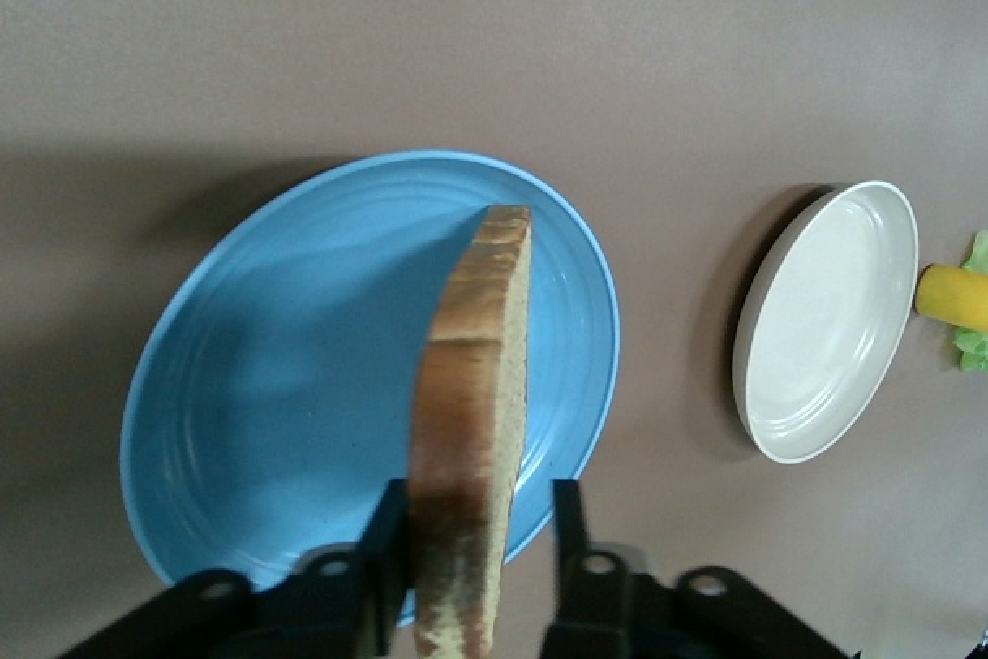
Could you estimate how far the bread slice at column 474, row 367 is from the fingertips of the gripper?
6.0 centimetres
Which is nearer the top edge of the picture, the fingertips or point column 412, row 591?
the fingertips
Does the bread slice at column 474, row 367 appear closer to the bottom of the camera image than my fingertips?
no
